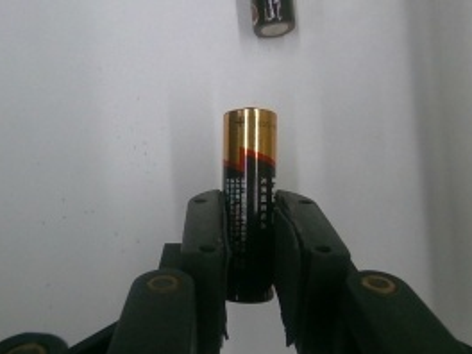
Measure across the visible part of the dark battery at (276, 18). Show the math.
Physical span ~ 1.3 cm
Edges: (252, 18), (294, 18)
Span in the image = 294 - 252 = 42 px
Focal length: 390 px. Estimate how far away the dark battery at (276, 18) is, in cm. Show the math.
Depth = focal length * physical span / span in the image = 390 * 1.3 / 42 = 12.1 cm
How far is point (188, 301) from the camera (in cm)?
6.7
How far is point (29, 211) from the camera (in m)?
0.140
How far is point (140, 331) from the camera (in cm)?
6.0
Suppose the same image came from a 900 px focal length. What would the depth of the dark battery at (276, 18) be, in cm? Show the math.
Depth = focal length * physical span / span in the image = 900 * 1.3 / 42 = 27.9 cm
